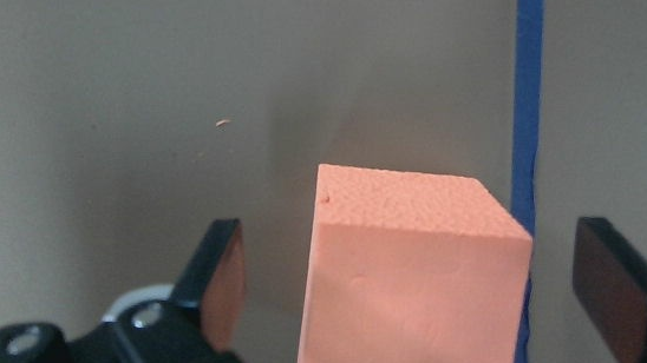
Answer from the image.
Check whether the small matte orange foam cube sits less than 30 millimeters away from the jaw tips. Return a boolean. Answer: True
